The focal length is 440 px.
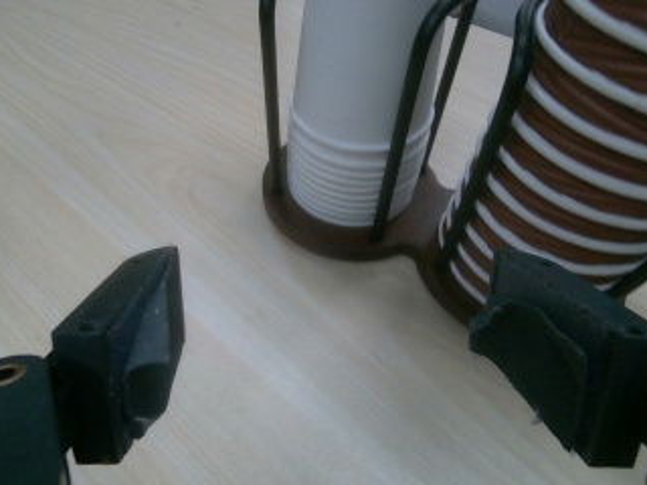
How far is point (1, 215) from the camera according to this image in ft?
0.829

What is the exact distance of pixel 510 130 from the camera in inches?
6.61

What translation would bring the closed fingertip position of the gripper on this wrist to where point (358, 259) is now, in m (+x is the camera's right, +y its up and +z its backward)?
(0.019, -0.001, -0.134)

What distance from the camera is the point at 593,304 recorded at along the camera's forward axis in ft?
0.249

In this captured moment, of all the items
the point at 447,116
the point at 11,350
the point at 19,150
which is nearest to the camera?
the point at 11,350

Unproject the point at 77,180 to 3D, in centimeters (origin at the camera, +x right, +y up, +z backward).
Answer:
(-16.2, 4.1, -27.6)

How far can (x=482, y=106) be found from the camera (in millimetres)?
355

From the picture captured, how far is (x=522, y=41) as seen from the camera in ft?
0.505

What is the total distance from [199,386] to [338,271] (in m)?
0.094

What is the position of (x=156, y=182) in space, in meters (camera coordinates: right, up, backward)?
(-0.109, 0.039, -0.279)

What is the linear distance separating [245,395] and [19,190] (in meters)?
0.202

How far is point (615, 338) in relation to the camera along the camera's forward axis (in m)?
0.068

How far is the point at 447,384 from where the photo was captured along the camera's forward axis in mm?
207

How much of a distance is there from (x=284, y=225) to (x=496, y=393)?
0.448ft

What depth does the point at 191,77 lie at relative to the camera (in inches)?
14.23

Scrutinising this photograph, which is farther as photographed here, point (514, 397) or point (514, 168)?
point (514, 397)

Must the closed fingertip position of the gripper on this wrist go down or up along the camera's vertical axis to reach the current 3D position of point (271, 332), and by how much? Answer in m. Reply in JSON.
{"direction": "down", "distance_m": 0.036}

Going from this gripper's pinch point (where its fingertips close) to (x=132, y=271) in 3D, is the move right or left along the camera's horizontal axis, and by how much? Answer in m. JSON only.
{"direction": "left", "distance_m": 0.038}

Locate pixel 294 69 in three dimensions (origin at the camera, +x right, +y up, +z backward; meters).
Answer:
(-0.026, 0.149, -0.377)

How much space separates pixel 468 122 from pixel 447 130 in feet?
0.066

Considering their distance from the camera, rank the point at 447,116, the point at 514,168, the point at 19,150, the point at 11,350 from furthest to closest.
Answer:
the point at 447,116, the point at 19,150, the point at 11,350, the point at 514,168

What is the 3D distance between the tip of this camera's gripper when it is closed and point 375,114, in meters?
0.108

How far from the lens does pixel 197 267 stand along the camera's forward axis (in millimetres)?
239

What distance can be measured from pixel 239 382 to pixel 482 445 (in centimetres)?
10.9

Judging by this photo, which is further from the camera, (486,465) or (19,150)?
(19,150)

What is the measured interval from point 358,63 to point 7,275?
21.4 cm

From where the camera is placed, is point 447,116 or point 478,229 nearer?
point 478,229
